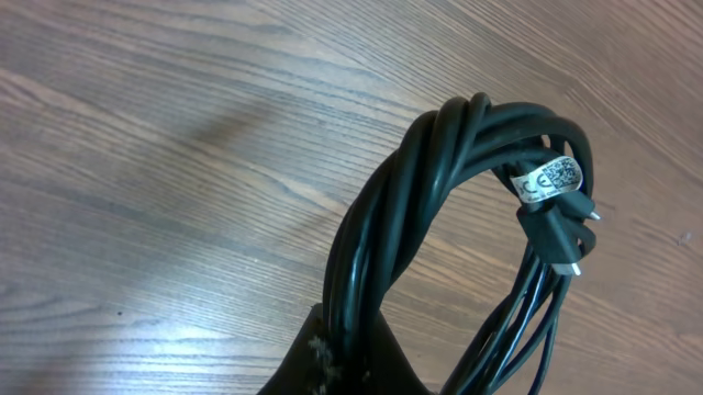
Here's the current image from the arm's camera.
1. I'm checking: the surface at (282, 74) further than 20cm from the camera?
yes
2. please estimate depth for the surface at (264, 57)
30cm
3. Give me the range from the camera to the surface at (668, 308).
53cm
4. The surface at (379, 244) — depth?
8cm
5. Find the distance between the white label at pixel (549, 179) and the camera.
10cm
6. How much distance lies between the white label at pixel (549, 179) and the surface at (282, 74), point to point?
26cm
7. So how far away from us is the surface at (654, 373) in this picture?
55cm
